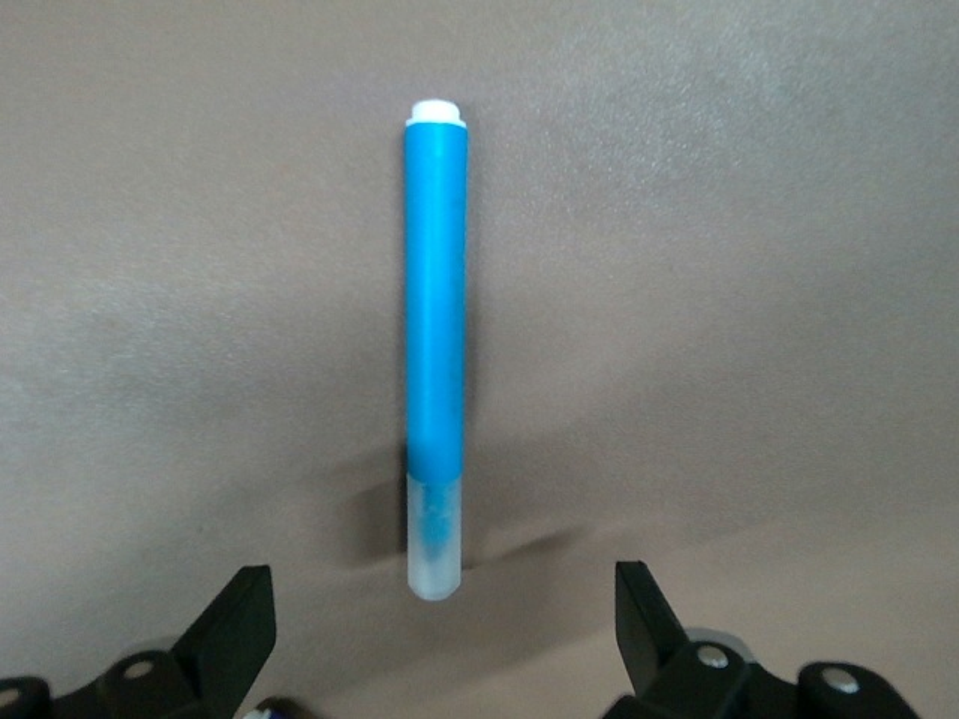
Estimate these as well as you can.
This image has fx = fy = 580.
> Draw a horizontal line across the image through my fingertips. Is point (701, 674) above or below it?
below
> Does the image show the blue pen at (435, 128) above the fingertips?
yes
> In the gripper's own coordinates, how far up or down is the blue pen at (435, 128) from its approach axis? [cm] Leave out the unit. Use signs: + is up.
11.7
